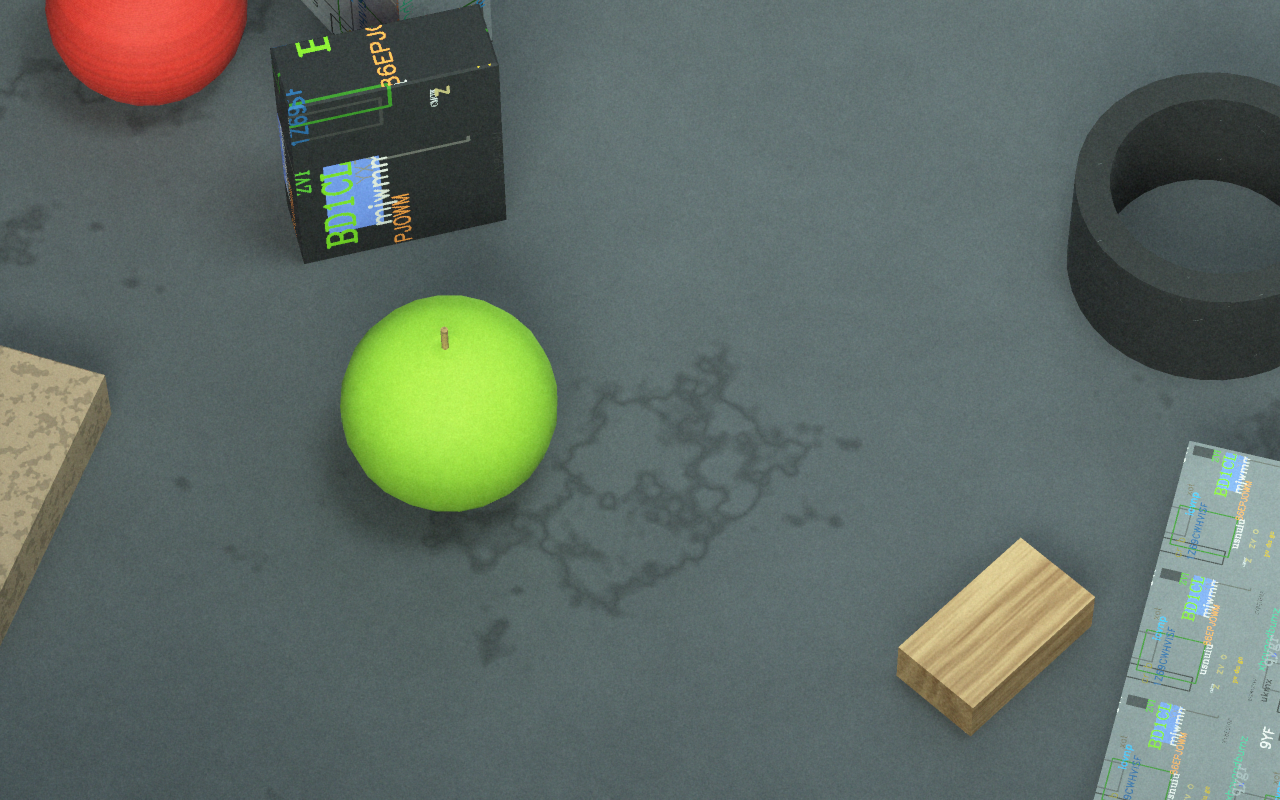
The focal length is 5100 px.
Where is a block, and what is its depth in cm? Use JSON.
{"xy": [995, 636], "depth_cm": 172.2}
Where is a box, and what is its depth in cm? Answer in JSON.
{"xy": [390, 133], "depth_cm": 178.2}
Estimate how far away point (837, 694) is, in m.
1.73
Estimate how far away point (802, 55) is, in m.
1.88
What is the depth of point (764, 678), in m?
1.74
